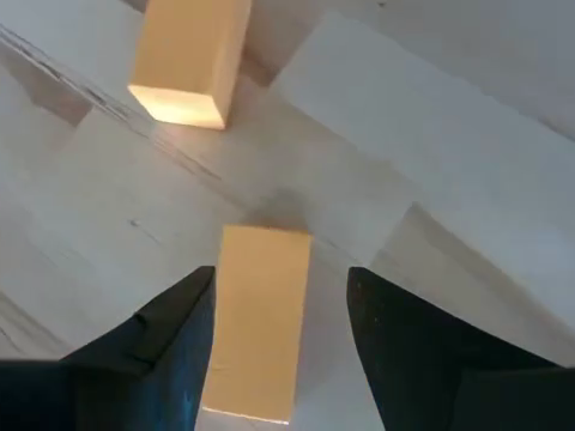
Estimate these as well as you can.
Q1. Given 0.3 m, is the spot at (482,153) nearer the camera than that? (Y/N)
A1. Y

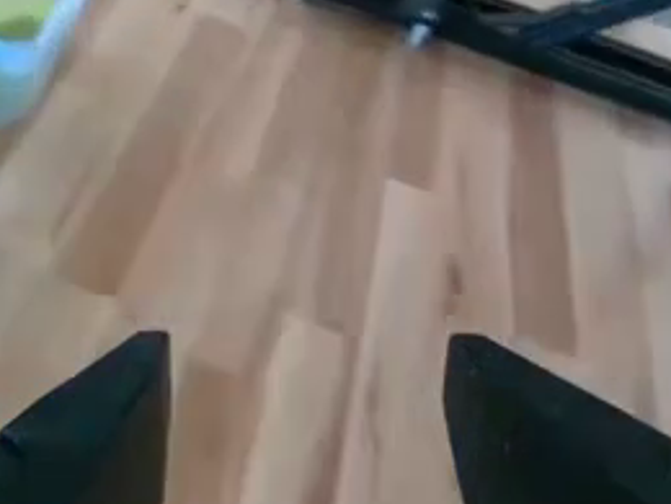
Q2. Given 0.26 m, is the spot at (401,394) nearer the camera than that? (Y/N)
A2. N

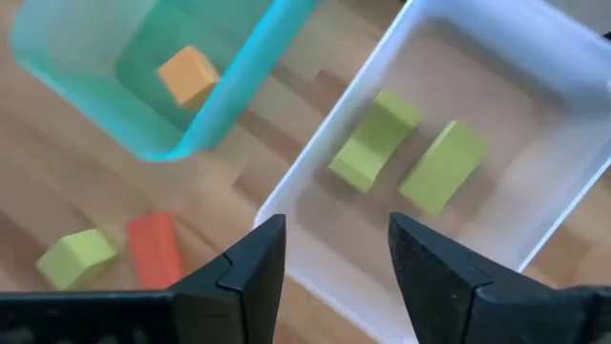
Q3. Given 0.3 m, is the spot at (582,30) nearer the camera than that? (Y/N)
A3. Y

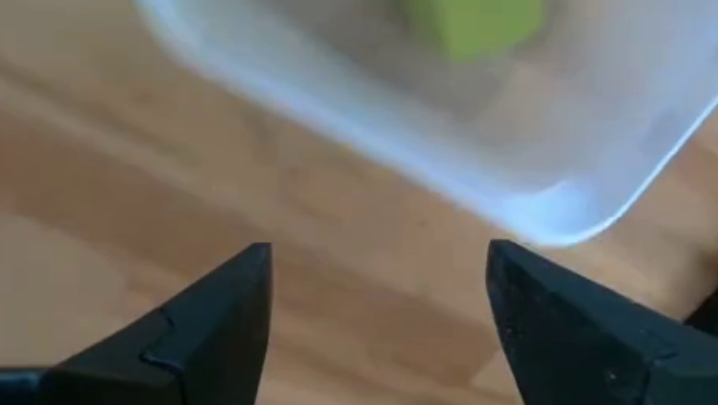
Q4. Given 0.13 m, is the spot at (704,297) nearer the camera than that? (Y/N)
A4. N

